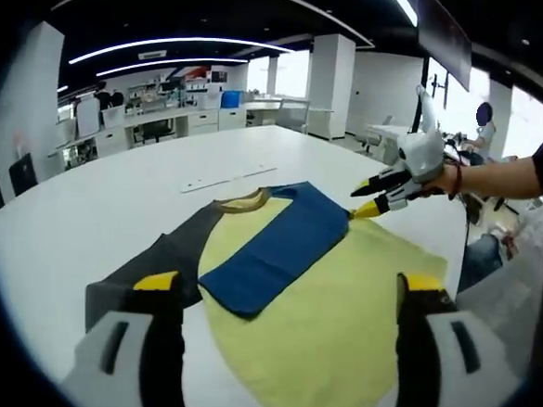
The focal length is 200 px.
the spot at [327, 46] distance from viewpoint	330.8 cm
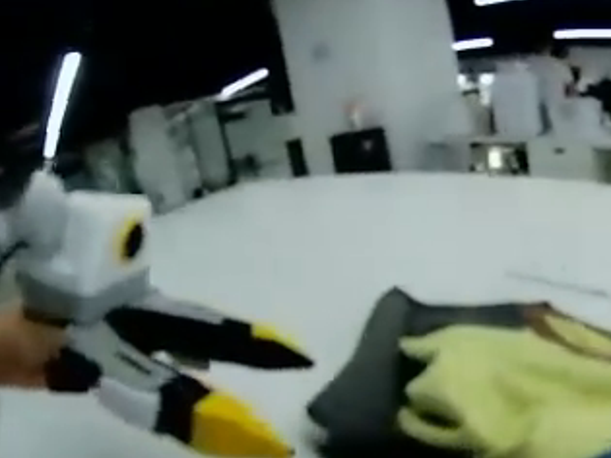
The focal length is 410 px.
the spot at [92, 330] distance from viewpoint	19.5 cm
